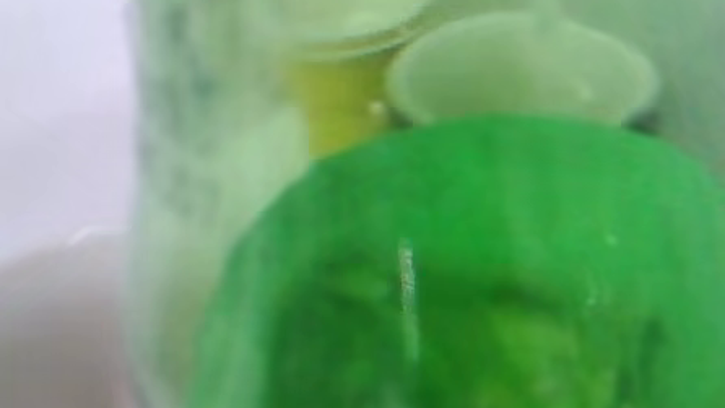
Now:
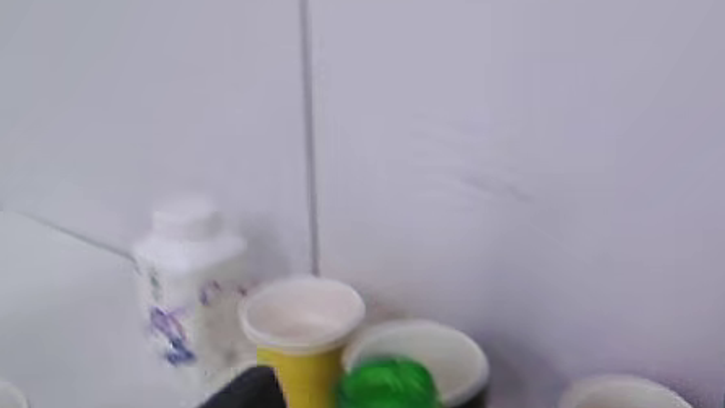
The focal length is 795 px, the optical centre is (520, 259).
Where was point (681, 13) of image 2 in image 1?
out of view
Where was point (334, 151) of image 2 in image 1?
out of view
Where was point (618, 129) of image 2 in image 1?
out of view
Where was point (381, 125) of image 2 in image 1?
out of view
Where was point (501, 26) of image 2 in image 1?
out of view
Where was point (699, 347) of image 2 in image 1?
out of view
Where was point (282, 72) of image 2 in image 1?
out of view
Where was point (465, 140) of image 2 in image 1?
out of view
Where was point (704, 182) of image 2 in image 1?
out of view
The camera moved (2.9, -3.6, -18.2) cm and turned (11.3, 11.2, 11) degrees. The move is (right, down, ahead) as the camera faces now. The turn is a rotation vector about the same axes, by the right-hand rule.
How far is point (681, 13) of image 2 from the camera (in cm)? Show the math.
Match in image 1: out of view, so can't triangulate
Estimated depth ≈ 39.2 cm
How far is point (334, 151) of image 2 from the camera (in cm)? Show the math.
Match in image 1: out of view, so can't triangulate
Estimated depth ≈ 53.2 cm
